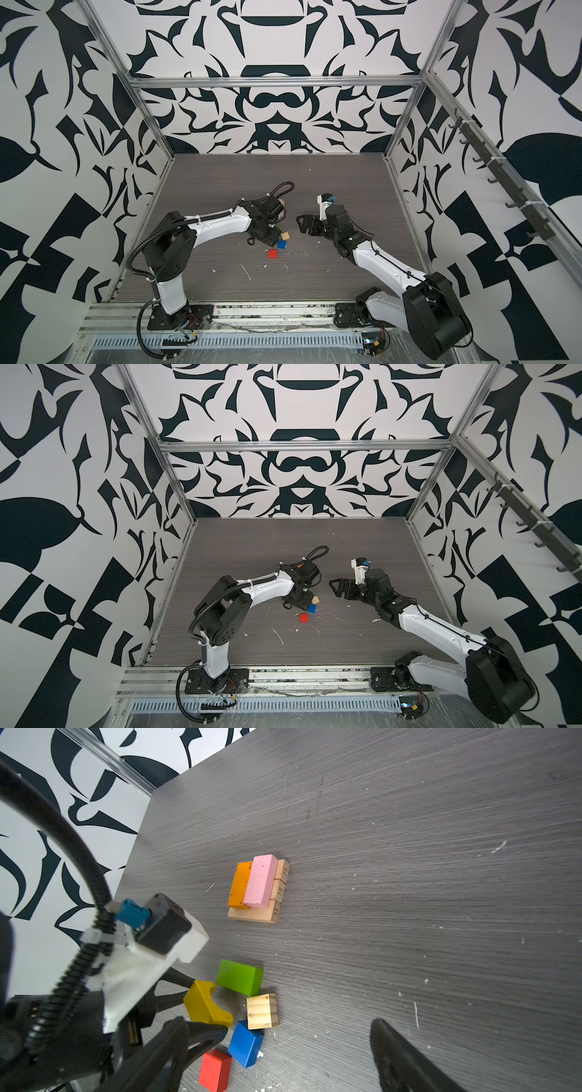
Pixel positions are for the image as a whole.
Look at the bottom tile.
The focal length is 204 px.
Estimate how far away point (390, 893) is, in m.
0.190
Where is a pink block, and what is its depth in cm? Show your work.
Pixel: (261, 880)
Edge pixels: (254, 907), (267, 854)
Span in pixels = √((267 - 254)² + (907 - 854)²) = 55 px
Actual span ≈ 6.3 cm
Depth = focal length · actual span / span in pixels = 204 · 6.3 / 55 = 23.4 cm
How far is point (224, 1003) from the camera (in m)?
0.260
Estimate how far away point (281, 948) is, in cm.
23.8
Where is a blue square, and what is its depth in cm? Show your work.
Pixel: (247, 1043)
Edge pixels: (231, 1039), (259, 1049)
Span in pixels = √((259 - 231)² + (1049 - 1039)²) = 30 px
Actual span ≈ 3.2 cm
Depth = focal length · actual span / span in pixels = 204 · 3.2 / 30 = 21.8 cm
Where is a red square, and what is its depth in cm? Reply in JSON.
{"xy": [215, 1070], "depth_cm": 21.9}
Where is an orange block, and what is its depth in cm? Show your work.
Pixel: (240, 886)
Edge pixels: (238, 909), (241, 863)
Span in pixels = √((241 - 238)² + (909 - 863)²) = 46 px
Actual span ≈ 6.1 cm
Depth = focal length · actual span / span in pixels = 204 · 6.1 / 46 = 27.1 cm
